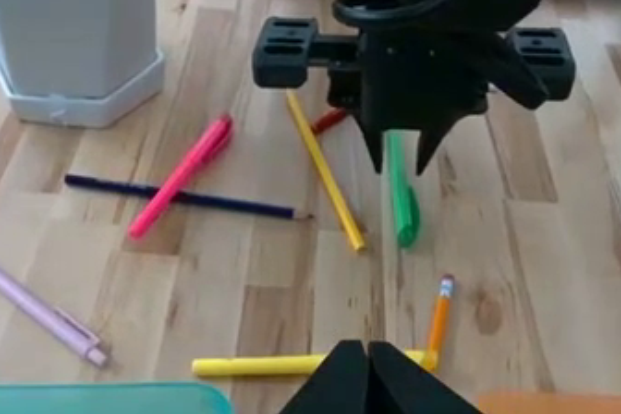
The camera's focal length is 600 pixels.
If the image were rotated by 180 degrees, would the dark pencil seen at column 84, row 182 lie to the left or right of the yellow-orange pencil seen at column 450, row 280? right
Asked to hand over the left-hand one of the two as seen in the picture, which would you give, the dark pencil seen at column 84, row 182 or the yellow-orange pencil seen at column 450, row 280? the dark pencil
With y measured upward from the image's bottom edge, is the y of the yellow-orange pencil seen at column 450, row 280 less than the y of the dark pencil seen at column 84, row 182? yes
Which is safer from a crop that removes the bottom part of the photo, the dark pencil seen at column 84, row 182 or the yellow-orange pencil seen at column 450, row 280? the dark pencil
